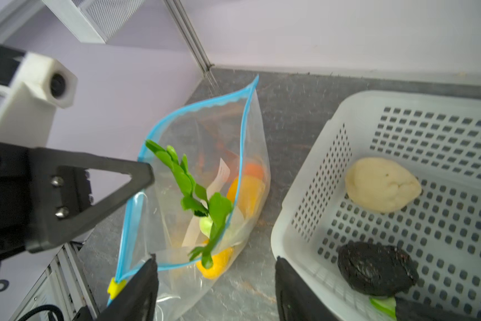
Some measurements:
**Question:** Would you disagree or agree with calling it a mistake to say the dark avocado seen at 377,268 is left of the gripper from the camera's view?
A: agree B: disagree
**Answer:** A

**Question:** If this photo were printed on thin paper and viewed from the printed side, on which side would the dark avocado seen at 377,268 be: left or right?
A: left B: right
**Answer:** B

